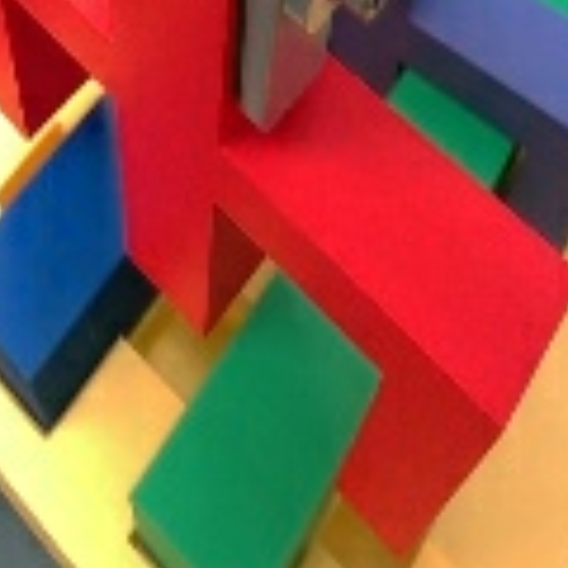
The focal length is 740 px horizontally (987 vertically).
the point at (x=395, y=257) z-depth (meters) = 0.143
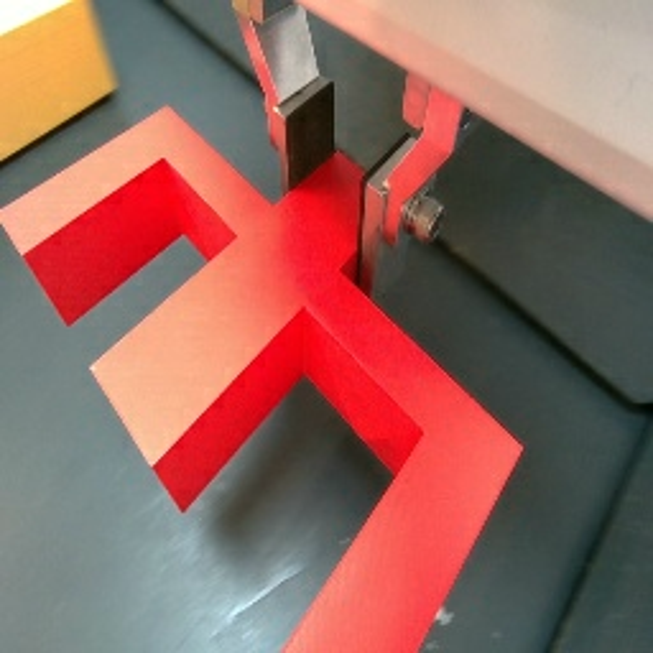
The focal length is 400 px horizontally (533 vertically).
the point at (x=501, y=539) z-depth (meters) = 0.170
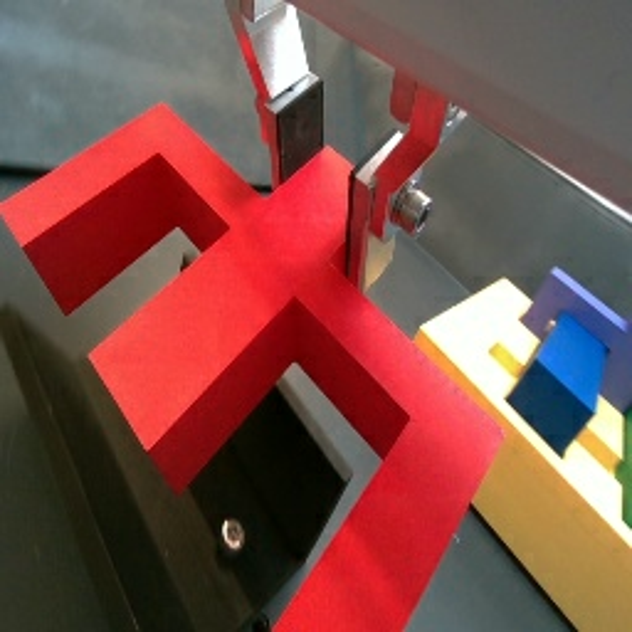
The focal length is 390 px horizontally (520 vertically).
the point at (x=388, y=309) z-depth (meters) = 0.383
